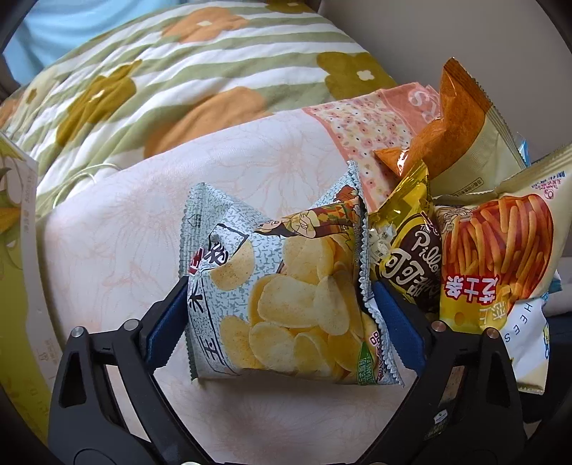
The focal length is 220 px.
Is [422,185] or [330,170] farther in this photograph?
[330,170]

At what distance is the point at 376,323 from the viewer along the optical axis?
77mm

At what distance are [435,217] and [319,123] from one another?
0.405 feet

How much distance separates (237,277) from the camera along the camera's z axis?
7.3 centimetres

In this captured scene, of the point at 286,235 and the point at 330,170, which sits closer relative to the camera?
the point at 286,235

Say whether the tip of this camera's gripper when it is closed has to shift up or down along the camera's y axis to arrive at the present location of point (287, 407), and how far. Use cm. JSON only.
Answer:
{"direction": "down", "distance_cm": 8.8}

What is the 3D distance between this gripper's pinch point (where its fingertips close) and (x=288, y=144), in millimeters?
99

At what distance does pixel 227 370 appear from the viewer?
0.069m

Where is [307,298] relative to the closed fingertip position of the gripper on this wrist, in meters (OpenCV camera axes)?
(0.007, -0.009, -0.063)

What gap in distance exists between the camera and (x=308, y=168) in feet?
0.530

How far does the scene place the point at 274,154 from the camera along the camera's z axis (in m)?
0.160

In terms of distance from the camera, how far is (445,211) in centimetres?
10.5

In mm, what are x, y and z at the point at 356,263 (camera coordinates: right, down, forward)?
(29, 18, 85)

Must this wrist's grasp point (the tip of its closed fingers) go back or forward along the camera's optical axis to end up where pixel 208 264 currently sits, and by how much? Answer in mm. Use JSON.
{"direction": "back", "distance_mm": 50}

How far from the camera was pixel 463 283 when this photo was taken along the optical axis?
0.238ft

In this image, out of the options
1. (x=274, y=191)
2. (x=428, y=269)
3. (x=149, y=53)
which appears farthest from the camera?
(x=149, y=53)

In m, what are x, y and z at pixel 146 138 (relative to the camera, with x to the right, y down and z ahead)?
(-0.252, -0.145, 0.321)

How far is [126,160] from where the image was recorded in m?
0.301

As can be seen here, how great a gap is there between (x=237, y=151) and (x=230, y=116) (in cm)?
27.7

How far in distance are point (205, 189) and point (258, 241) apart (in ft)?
0.167

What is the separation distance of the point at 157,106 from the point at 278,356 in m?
0.448

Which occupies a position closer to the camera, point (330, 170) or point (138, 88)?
point (330, 170)

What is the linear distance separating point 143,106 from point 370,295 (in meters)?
0.486

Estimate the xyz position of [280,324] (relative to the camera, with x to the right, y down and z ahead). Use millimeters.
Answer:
(-2, 33, 65)

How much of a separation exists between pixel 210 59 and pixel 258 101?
201 mm

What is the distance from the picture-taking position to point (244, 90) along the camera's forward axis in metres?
0.402

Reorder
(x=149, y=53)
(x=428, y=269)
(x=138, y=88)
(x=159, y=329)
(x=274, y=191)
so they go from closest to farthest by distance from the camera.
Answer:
(x=159, y=329)
(x=428, y=269)
(x=274, y=191)
(x=138, y=88)
(x=149, y=53)
